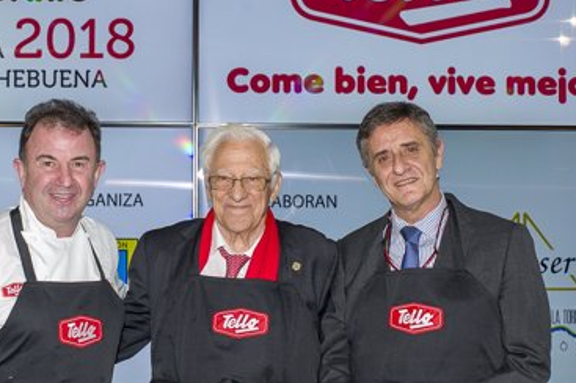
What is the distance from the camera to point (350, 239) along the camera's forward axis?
8.59ft

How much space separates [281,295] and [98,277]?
0.46 m

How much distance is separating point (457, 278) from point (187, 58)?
4.80ft

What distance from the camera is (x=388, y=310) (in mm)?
2452

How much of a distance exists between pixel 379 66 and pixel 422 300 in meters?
1.33

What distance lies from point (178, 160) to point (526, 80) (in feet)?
4.13

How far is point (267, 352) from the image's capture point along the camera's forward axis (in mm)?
2400

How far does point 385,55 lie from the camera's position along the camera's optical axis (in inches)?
140

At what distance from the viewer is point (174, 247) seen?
8.34 ft

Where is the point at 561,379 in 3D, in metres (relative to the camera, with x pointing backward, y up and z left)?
(-3.57, -0.66, -0.95)

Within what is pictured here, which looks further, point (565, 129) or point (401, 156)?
point (565, 129)

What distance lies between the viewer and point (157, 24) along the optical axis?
3492 mm

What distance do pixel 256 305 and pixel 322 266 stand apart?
0.21 metres

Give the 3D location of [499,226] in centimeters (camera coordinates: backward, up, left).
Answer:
(-249, -9, -52)

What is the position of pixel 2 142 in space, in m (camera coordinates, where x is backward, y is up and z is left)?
(-3.45, 0.17, 1.00)

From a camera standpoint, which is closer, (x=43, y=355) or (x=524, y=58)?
(x=43, y=355)

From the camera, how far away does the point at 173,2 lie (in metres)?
3.50

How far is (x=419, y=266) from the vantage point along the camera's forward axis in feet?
8.23

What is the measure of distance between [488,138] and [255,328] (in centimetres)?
150

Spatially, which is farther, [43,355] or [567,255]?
[567,255]

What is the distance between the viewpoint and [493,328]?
243cm
